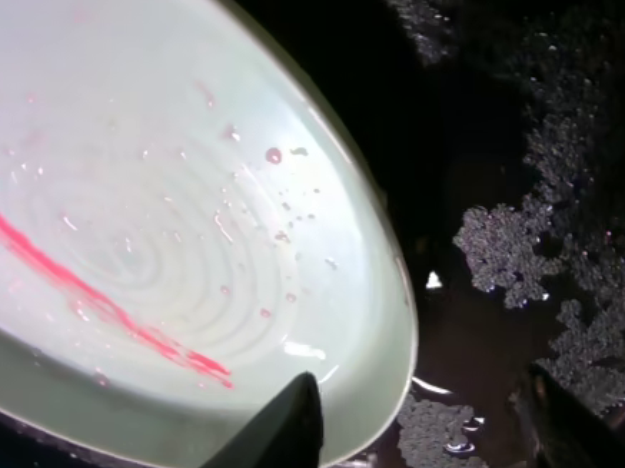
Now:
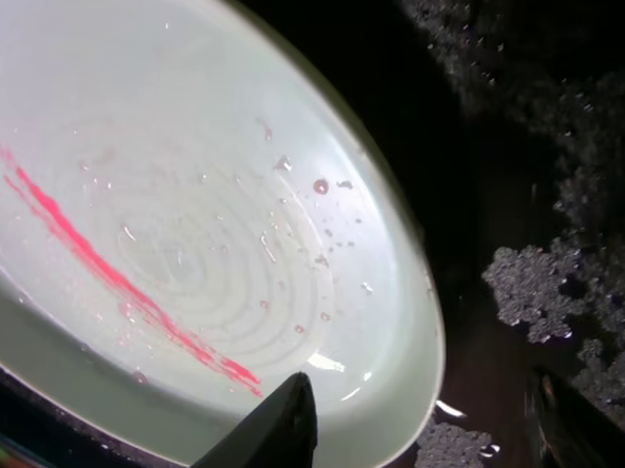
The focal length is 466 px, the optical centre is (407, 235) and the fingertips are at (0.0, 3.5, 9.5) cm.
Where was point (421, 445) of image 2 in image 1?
[402, 425]
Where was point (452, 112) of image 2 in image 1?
[408, 61]
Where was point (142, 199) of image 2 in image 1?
[78, 184]
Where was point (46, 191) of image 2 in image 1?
out of view
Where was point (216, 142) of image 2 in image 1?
[153, 111]
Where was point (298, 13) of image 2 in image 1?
out of view
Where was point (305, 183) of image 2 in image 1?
[256, 153]
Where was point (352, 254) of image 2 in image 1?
[313, 227]
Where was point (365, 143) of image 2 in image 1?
[318, 104]
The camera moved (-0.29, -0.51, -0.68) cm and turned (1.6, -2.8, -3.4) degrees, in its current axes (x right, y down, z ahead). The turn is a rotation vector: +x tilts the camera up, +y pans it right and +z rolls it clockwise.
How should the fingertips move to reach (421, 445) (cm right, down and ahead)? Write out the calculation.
Match in image 1: (402, 425)
Lens distortion: small
Without the rotation = (402, 425) rotated by (-1.6, 2.8, 3.4) degrees = (413, 440)
Parallax in x = 413 − 421 = -8 px, too small to triangulate
Depth ≈ 16.9 cm
Right of the camera = (x − centre x) × depth / focal length = (421 − 407) × 16.9 / 466 = 0.5 cm
Down from the camera = (y − centre y) × depth / focal length = (445 − 235) × 16.9 / 466 = 7.6 cm
From the fingertips = (right, down, depth) − fingertips = (0.5, 7.6, 16.9) − (0.0, 3.5, 9.5) = (0.5, 4.1, 7.4) cm
Would the fingertips close on that exact spot? no
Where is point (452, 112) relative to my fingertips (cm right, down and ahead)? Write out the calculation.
Match in image 1: (408, 61)
Lens distortion: small
Without the rotation = (408, 61) rotated by (-1.6, 2.8, 3.4) degrees = (441, 76)
Parallax in y = 76 − 112 = -36 px
Pixels from centre = 76 − 235 = -159 px
Depth = (focal length × move down − pixels from centre × move ahead) / parallax = (466 × (-0.51) − (-159) × (-0.68)) / (-36) = (-237.66 − 108.12) / (-36) = -345.78 / (-36) = 9.6 cm
Right of the camera = (x − centre x) × depth / focal length = (452 − 407) × 9.6 / 466 = 0.9 cm
Down from the camera = (y − centre y) × depth / focal length = (112 − 235) × 9.6 / 466 = -2.5 cm
From the fingertips = (right, down, depth) − fingertips = (0.9, -2.5, 9.6) − (0.0, 3.5, 9.5) = (0.9, -6.0, 0.1) cm
Would the fingertips close on that exact spot? no
